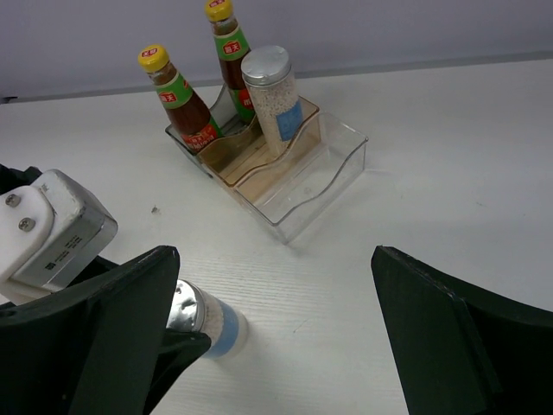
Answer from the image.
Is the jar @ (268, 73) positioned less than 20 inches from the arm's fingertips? yes
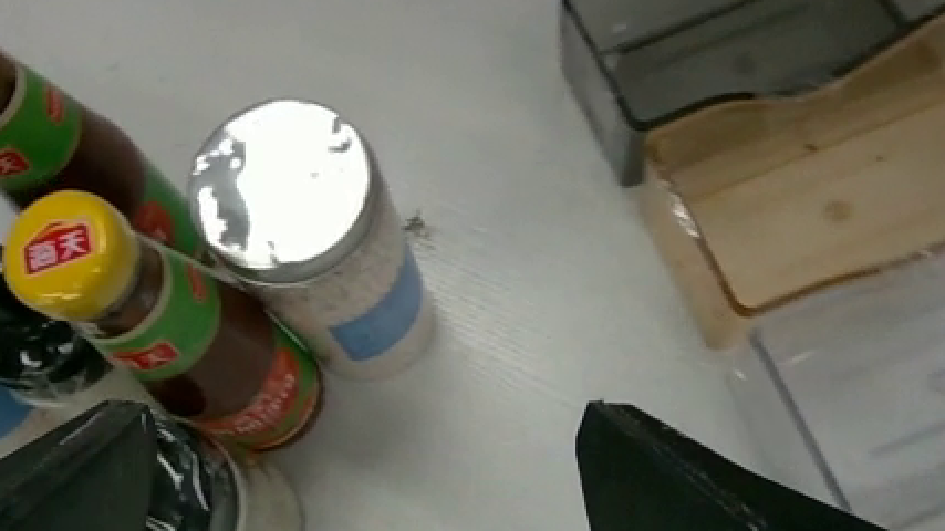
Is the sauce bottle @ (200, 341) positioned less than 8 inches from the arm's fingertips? yes
